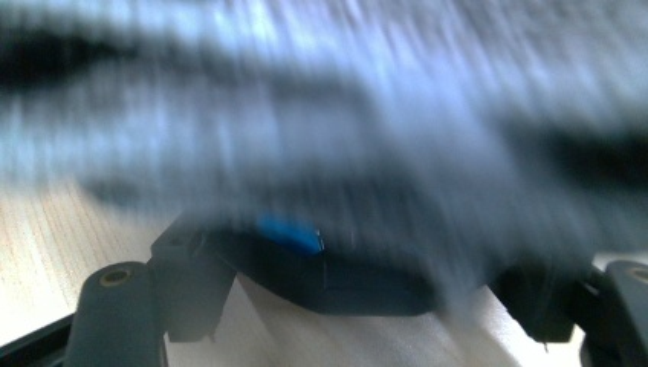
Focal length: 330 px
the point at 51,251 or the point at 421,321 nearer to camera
point at 421,321
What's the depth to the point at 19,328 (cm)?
9.3
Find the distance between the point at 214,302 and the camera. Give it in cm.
7.7
